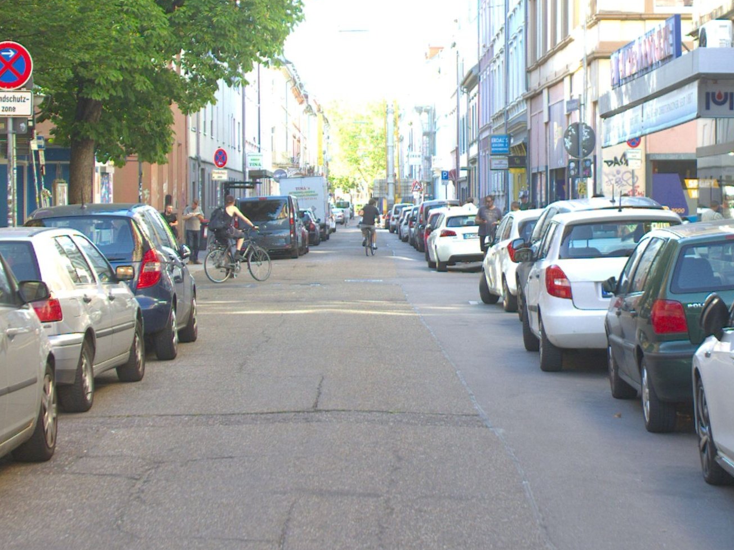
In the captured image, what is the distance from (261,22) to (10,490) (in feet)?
101

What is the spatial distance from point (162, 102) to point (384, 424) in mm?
33660

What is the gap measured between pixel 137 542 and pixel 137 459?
3.04m

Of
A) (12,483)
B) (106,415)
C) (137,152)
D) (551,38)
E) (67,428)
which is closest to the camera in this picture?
(12,483)

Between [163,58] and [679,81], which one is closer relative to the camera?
[679,81]

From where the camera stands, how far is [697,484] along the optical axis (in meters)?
10.9

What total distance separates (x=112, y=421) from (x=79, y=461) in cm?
224

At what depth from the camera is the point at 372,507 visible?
9.77 m

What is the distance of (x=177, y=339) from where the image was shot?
761 inches

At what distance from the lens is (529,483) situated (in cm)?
1077

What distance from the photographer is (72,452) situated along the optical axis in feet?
39.4

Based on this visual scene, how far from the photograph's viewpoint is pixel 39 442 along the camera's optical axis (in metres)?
11.3

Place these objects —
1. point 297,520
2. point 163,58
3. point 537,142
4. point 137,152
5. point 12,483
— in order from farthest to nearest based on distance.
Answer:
point 537,142, point 137,152, point 163,58, point 12,483, point 297,520

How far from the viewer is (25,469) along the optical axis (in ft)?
37.2

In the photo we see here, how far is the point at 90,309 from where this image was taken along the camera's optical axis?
14.6 meters

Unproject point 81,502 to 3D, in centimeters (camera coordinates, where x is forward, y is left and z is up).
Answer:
(999, 147, -116)

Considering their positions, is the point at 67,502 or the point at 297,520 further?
the point at 67,502

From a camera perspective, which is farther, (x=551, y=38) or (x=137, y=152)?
(x=551, y=38)

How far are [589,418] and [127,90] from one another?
26.0 meters

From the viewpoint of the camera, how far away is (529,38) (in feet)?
235

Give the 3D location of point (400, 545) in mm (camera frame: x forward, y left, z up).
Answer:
(8641, -152, -1201)

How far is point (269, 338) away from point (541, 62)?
47.7 m

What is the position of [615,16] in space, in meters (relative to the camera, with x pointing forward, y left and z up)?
(45.38, -5.87, 6.06)
